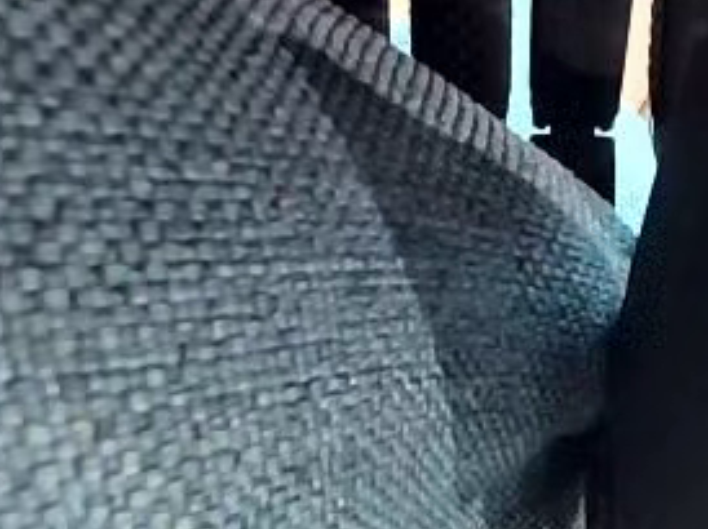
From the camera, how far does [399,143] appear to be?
70mm

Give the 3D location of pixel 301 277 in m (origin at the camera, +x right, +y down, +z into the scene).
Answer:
(-0.004, 0.001, 0.069)

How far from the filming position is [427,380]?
0.245ft

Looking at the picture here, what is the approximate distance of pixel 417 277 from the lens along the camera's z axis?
7.2cm

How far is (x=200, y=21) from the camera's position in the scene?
0.205 ft

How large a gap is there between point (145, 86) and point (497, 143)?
0.103 ft

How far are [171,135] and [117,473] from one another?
25 mm

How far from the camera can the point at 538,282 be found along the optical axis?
7.7 centimetres

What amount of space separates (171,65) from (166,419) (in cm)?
2.7

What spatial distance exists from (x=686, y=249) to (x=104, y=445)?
0.150ft

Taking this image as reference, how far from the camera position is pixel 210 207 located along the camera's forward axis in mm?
65

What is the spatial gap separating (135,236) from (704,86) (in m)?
0.04

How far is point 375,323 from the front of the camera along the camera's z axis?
2.83 inches

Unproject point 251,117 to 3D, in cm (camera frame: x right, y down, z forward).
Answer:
(-0.8, -1.2, 6.5)

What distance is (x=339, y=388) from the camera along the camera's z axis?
2.82 inches

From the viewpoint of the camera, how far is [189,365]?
6.5 cm

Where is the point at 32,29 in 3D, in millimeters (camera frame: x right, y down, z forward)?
(-21, -16, 57)
